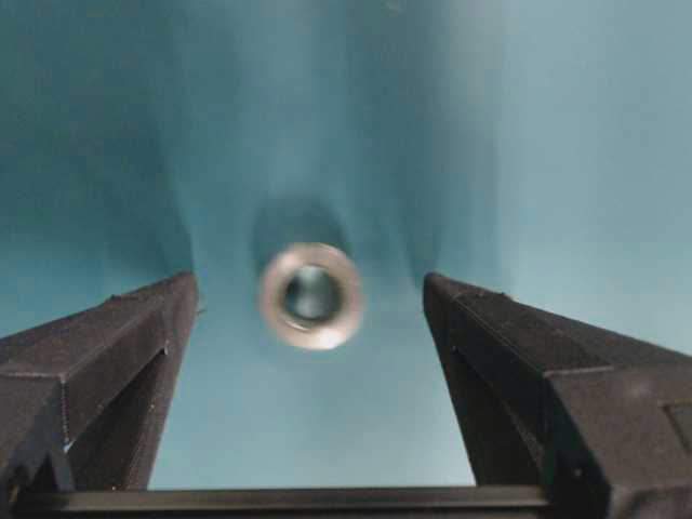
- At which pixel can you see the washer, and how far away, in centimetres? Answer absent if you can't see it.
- (310,294), 17.0 cm
